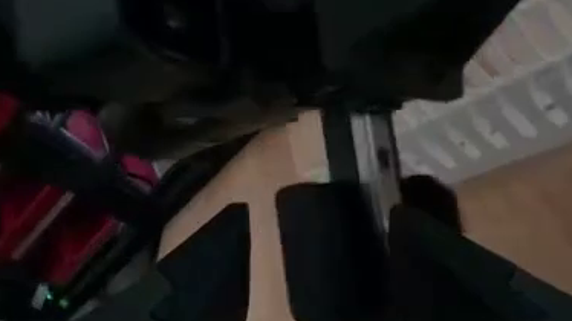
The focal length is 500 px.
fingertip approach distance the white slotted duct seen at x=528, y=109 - 143 millimeters
